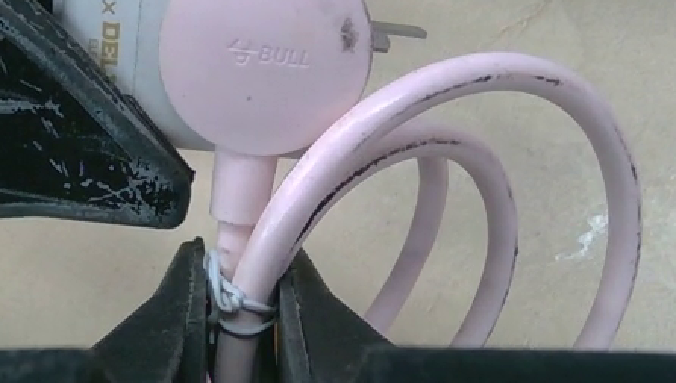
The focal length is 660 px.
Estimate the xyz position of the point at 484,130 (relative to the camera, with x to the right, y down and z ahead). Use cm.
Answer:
(5.9, -2.6, 28.1)

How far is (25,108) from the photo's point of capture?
0.11 meters

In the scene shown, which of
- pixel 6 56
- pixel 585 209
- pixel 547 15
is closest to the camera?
pixel 6 56

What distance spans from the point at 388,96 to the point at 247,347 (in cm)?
4.8

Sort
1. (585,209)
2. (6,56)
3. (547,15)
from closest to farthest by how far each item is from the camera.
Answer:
(6,56) → (585,209) → (547,15)

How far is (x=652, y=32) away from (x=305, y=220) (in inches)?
8.90

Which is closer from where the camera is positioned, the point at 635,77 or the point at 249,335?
the point at 249,335

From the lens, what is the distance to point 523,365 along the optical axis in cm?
3.7

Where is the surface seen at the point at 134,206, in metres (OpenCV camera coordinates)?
(-0.040, 0.003, 0.124)

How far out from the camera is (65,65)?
0.10 m

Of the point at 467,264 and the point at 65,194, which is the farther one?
the point at 467,264

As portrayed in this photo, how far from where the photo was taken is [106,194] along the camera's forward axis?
12.1 cm

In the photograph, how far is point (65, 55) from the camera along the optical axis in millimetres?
105

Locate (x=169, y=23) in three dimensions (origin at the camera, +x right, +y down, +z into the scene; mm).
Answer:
(-28, -28, 105)

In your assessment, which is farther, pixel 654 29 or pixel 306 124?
pixel 654 29

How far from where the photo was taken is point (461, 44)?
0.30 metres

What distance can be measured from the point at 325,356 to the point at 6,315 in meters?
0.28

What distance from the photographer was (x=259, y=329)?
0.11m

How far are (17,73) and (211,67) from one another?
0.109 ft

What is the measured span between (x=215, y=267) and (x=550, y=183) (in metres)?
0.18

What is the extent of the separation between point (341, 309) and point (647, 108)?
8.24 inches

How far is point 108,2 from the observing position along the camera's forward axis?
110mm

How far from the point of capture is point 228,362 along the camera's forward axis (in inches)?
4.31
